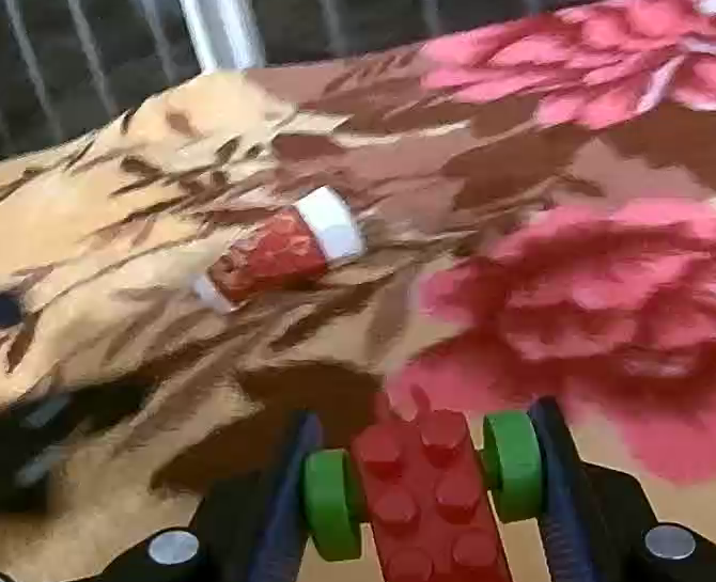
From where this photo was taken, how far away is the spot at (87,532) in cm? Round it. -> ~24 cm.
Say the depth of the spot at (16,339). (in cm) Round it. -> ~36 cm.
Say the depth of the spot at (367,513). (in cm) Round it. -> ~10 cm.
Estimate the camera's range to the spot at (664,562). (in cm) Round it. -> ~7 cm.
